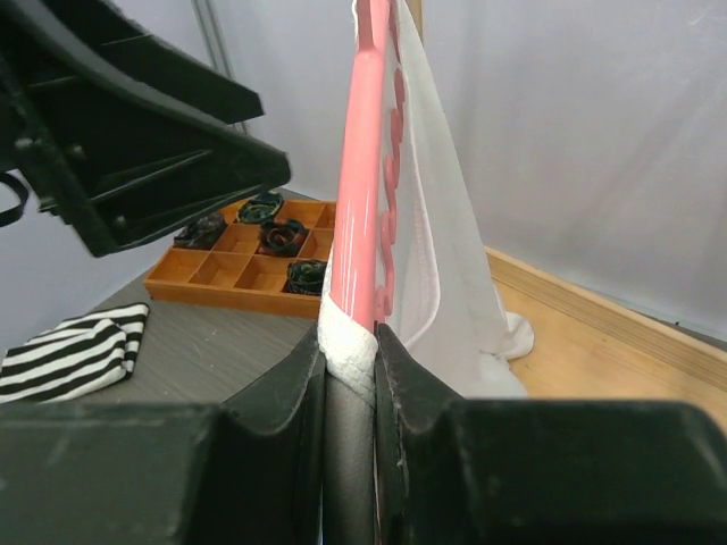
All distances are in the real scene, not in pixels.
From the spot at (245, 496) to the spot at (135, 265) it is 95 centimetres.
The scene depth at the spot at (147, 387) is 65 centimetres.
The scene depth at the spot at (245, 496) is 5 centimetres.
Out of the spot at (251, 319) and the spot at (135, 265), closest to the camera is the spot at (251, 319).
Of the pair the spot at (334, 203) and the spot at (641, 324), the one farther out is the spot at (334, 203).
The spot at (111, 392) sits 66 centimetres from the camera.
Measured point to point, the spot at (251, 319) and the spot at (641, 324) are 57 centimetres apart.
